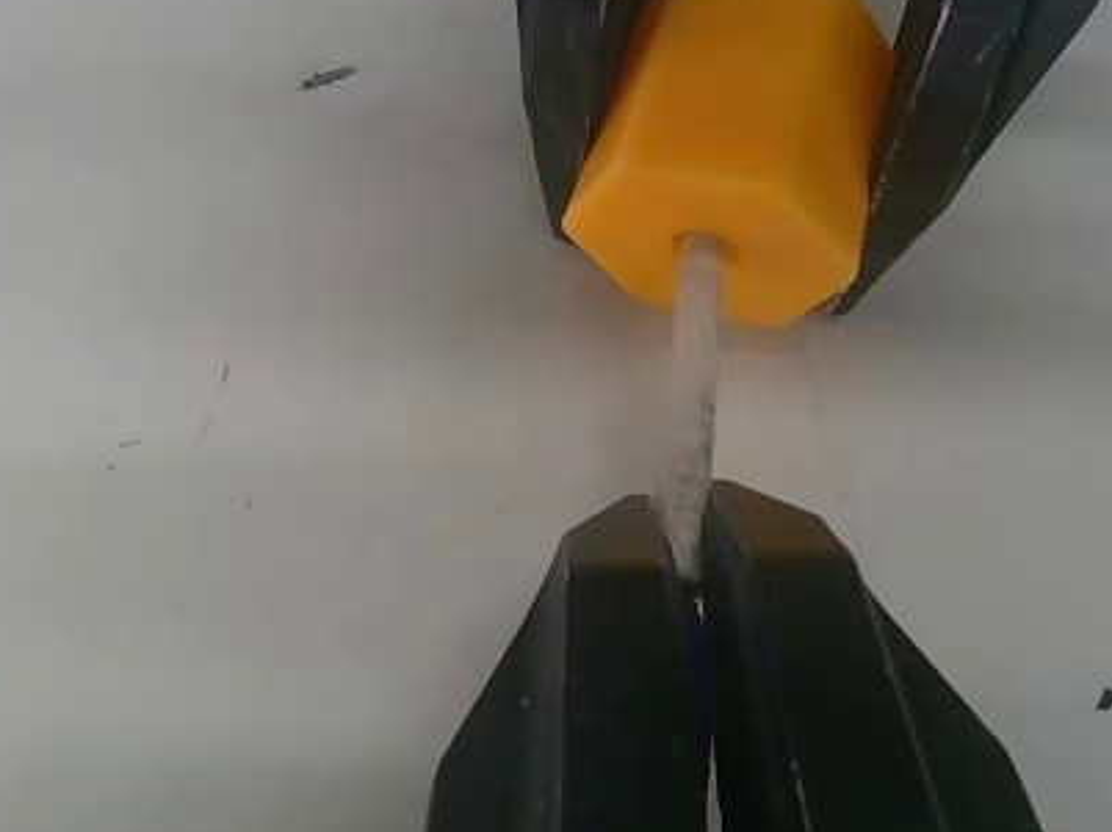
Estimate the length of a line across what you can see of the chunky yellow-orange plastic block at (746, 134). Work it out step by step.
Physical size ~ 2.7 cm
Opposite edges: (609, 105), (866, 161)
Size in the image = sqrt((866 - 609)**2 + (161 - 105)**2) = 263 px
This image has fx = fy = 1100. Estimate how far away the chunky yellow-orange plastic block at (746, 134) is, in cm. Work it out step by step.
Depth = focal length * physical size / size in the image = 1100 * 2.7 / 263 = 11.3 cm
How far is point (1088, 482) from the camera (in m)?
0.12
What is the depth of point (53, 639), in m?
0.11
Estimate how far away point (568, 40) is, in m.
0.11
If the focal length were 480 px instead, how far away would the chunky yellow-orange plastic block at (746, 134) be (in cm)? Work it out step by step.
Depth = focal length * physical size / size in the image = 480 * 2.7 / 263 = 4.9 cm
